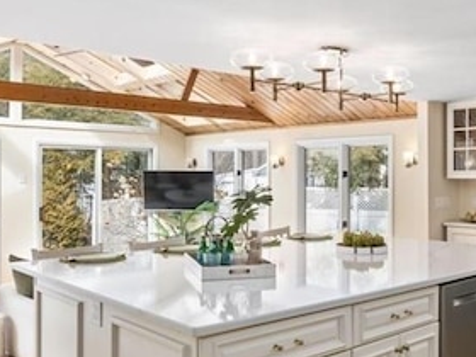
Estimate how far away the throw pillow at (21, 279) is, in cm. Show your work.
Opposite edges: (18, 256), (28, 298)
True size ≈ 34.2 cm
Size in pixels = √((28 − 18)² + (298 − 256)²) = 43 px
Focal length ≈ 550 px
Depth = focal length × true size / size in pixels = 550 × 34.2 / 43 = 437.4 cm
